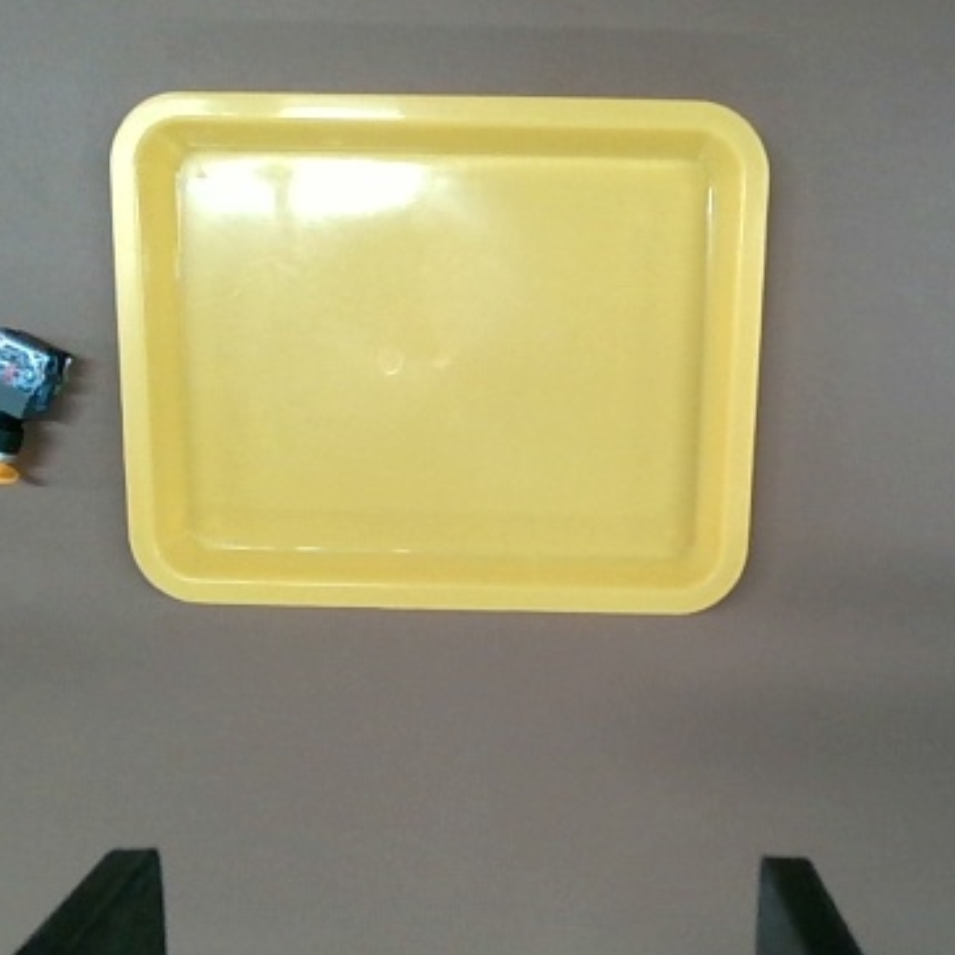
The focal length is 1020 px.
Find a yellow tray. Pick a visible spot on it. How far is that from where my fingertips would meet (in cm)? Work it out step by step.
Where the fingertips would meet: at (471, 877), depth ≈ 16.4 cm
Yellow tray: at (440, 336), depth ≈ 55.3 cm
Forward = object depth - fingertip depth = 55.3 - 16.4 = 38.9 cm
Right of the fingertips ≈ -4.2 cm
Down from the fingertips ≈ -15.4 cm
Total distance = sqrt(forward^2 + right^2 + down^2) = sqrt(38.9^2 + (-4.2)^2 + (-15.4)^2) = 42.0 cm
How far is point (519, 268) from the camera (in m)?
0.546
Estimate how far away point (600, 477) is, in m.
0.566
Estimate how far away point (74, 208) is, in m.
0.545
